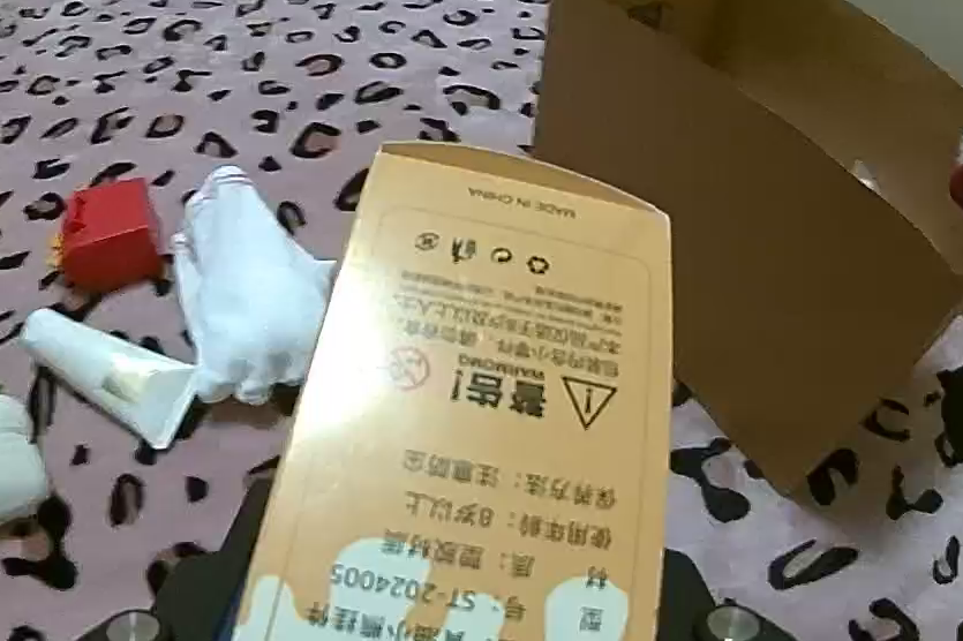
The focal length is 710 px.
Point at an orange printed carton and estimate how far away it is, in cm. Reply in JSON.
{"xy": [476, 459], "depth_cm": 7.6}
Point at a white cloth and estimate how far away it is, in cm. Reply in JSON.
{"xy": [246, 287], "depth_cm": 33.6}
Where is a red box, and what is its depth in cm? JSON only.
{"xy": [111, 227], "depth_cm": 36.2}
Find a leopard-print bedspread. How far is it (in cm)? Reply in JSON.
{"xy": [105, 44], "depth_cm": 58.5}
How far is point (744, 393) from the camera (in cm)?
31.2
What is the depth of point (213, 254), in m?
0.35
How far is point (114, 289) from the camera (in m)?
0.38
